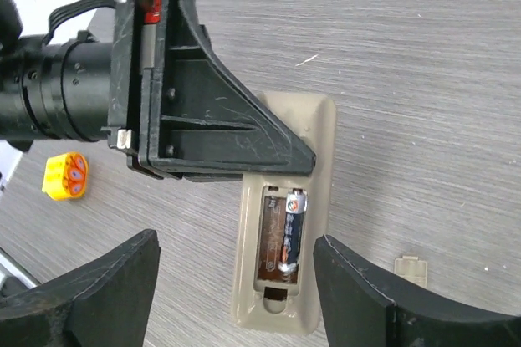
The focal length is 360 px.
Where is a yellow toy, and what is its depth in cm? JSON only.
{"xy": [67, 166], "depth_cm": 47.3}
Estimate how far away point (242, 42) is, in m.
0.44
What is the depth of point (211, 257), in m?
0.38
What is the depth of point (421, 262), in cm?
28.4
